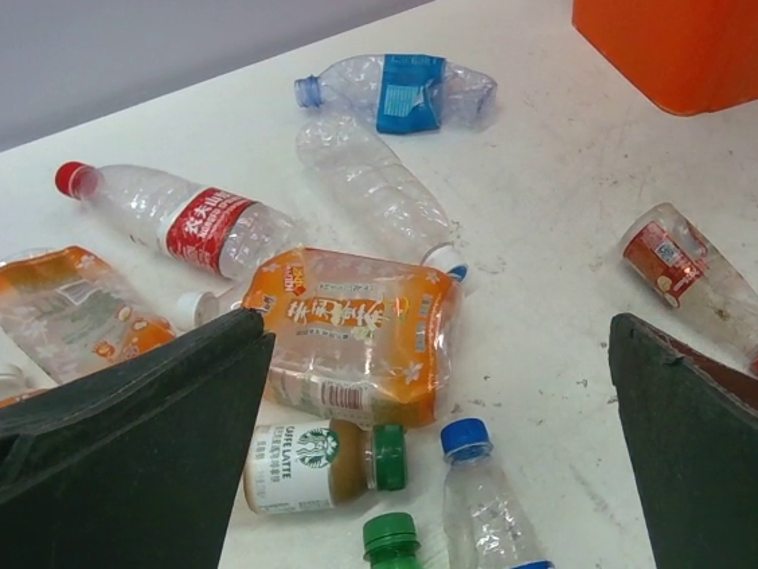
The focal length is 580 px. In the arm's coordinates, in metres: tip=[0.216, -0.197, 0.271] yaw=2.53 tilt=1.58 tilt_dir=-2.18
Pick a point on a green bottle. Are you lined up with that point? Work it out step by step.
Green bottle: at (389, 530)
Going straight down, the gripper lands at: (440, 561)
Offset right in the image ~ -0.028 m
Offset up in the image ~ 0.006 m
Image right, in the arm's axes = (cos(yaw), sin(yaw)) = (cos(2.53), sin(2.53)) = (-0.819, 0.574)
Image up, in the arm's axes = (-sin(yaw), cos(yaw)) = (-0.574, -0.819)
Move = offset right * image right + offset up * image up = -0.028 * (-0.819, 0.574) + 0.006 * (-0.574, -0.819) = (0.019, -0.021) m
New position = tip + move = (0.216, -0.197) + (0.019, -0.021) = (0.235, -0.218) m
Distance to move = sqrt(0.019**2 + (-0.021)**2) = 0.028 m
Lined up (within 0.02 m)? 0.028 >= 0.02, so no
